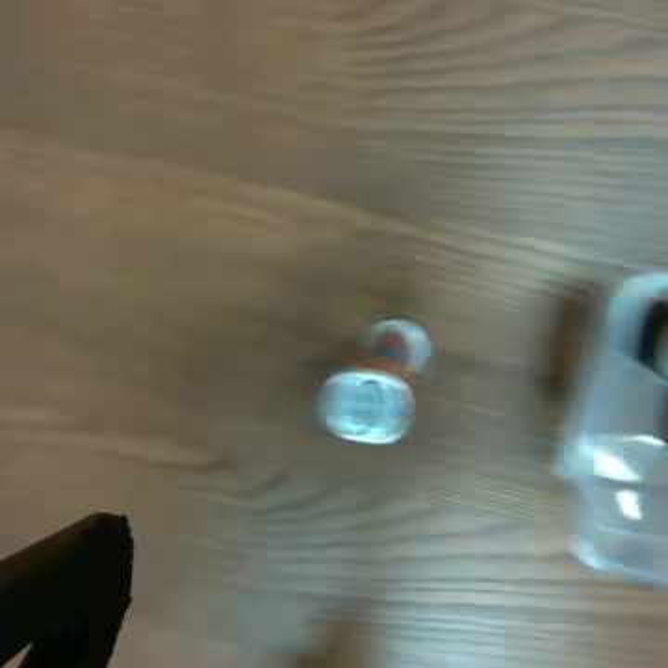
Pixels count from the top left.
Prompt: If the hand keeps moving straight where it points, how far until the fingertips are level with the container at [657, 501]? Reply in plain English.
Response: The forward distance from the fingertips along the gripper's pointing direction to the container at [657, 501] is 20.4 cm.

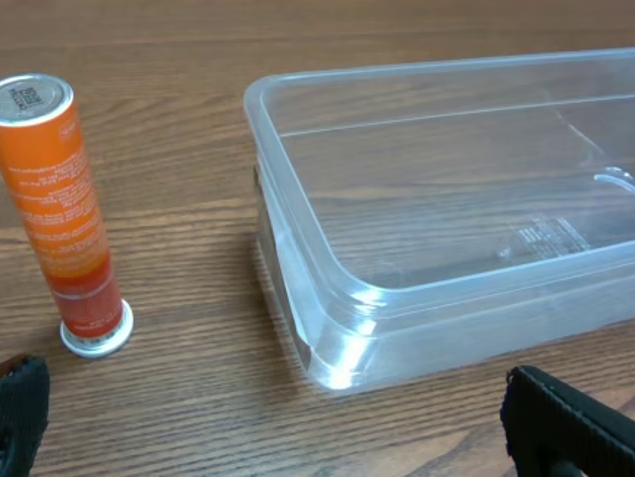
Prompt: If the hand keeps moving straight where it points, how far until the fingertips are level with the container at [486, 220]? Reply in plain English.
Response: The forward distance from the fingertips along the gripper's pointing direction to the container at [486, 220] is 21.1 cm.

